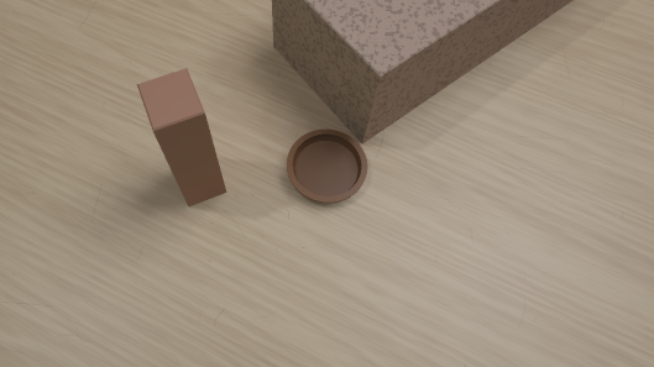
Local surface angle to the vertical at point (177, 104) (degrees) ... 90 deg
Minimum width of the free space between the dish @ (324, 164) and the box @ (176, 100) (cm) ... 3.9 cm
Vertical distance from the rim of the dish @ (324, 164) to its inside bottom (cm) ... 0.6 cm
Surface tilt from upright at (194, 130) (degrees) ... 0 deg
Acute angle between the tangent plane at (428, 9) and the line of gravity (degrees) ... 90 deg
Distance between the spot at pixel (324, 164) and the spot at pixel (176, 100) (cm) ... 11.9 cm
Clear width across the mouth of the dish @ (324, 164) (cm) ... 4.3 cm
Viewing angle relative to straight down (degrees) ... 24 deg
